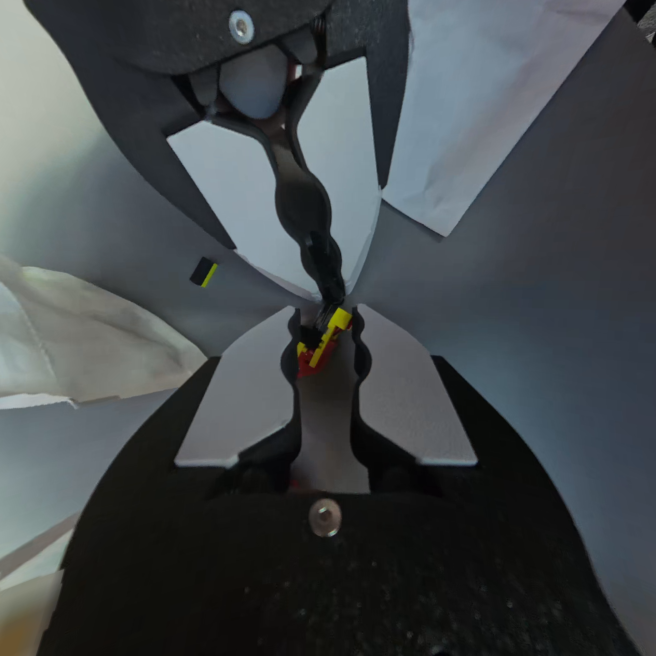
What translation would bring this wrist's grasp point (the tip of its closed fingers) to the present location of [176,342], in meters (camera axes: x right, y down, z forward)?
(-0.087, 0.018, 0.015)

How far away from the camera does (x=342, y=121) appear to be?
0.300ft

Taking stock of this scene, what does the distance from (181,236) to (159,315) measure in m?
0.051

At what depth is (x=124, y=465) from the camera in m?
0.062

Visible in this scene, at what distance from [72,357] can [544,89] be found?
0.248m

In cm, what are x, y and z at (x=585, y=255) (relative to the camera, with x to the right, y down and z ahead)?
(13.5, -3.8, 14.4)

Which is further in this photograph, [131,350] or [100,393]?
[131,350]

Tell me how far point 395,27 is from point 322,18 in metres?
0.021

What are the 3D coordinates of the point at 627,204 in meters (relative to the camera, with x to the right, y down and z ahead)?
(0.155, -0.064, 0.143)

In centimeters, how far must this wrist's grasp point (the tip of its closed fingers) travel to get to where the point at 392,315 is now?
3.8

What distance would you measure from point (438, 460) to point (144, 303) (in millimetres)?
184

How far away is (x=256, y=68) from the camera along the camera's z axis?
0.089 metres

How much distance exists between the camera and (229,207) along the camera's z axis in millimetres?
100

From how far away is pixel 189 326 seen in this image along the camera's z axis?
0.168 metres

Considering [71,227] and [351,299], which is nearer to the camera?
[351,299]

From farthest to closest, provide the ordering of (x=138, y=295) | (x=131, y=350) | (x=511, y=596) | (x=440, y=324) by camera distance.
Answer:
(x=138, y=295) > (x=440, y=324) > (x=131, y=350) > (x=511, y=596)

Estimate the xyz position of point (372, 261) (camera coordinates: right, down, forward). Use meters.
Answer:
(0.026, -0.038, 0.157)

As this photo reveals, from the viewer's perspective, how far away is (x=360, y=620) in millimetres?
39

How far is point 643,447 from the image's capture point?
0.447ft

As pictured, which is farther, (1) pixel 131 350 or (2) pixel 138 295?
(2) pixel 138 295

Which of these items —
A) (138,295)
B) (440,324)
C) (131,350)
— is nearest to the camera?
(131,350)

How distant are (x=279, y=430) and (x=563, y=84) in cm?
22.5

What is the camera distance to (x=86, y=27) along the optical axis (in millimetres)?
64

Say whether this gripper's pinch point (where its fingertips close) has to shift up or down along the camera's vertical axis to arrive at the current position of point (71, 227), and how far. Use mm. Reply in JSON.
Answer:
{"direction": "up", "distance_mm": 57}

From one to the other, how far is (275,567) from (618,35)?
0.901 ft

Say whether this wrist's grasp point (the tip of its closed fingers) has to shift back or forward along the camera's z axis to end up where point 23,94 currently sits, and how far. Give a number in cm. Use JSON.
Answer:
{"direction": "forward", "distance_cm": 4.5}

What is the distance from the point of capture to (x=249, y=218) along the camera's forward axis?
10.4 cm
